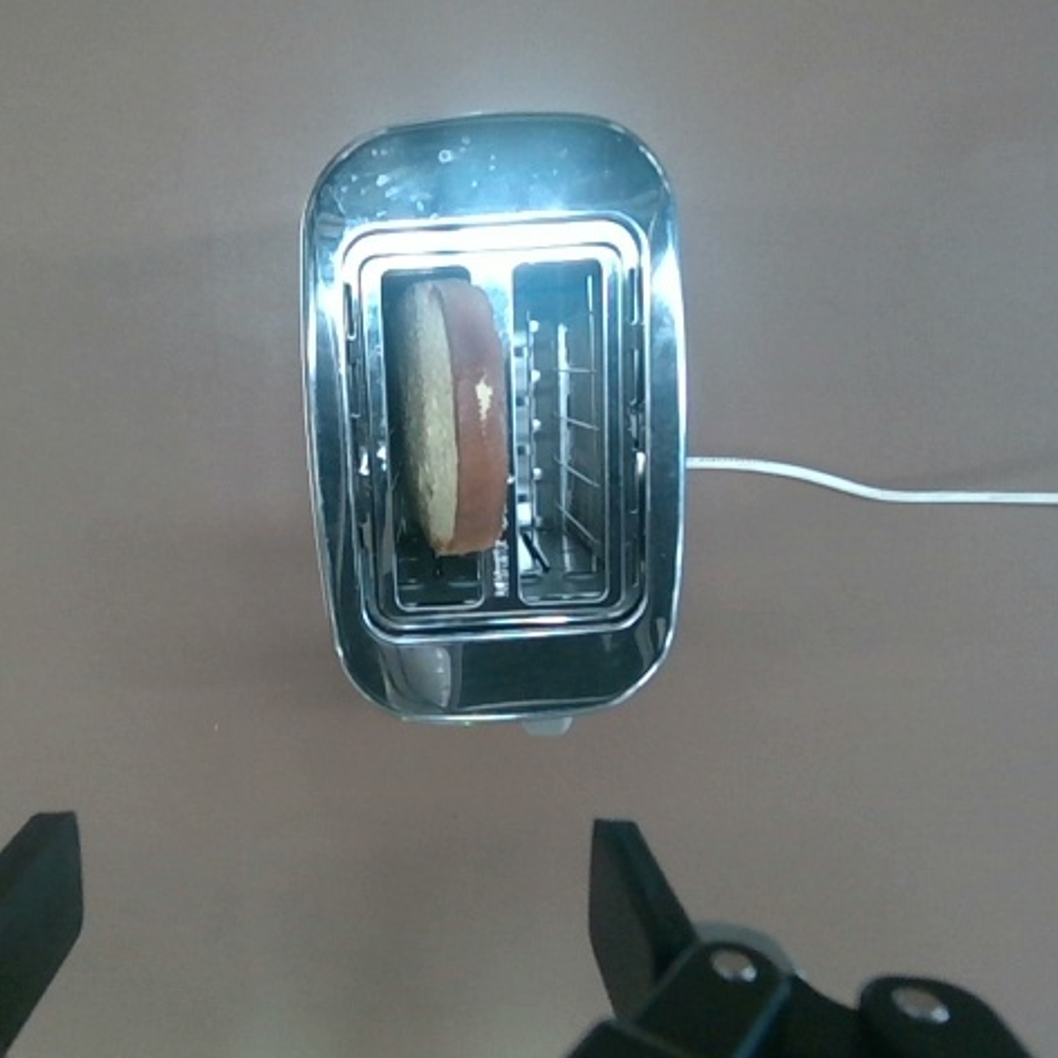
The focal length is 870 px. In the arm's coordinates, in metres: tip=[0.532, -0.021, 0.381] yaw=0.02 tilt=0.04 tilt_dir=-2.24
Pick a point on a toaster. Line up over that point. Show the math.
Toaster: at (489, 173)
Where the gripper would land: (386, 592)
Gap right in the picture ≈ 0.043 m
Gap up in the picture ≈ 0.167 m
Picture right, in the arm's axes = (cos(yaw), sin(yaw)) = (cos(0.02), sin(0.02)) = (1.000, 0.020)
Picture up, in the arm's axes = (-sin(yaw), cos(yaw)) = (-0.020, 1.000)
Move = gap right * picture right + gap up * picture up = 0.043 * (1.000, 0.020) + 0.167 * (-0.020, 1.000) = (0.040, 0.168) m
Goal = tip + move = (0.532, -0.021) + (0.040, 0.168) = (0.572, 0.147) m
Distance to move = sqrt(0.040^2 + 0.168^2) = 0.173 m
Lined up before the move (within 0.02 m)? 0.173 >= 0.02, so no
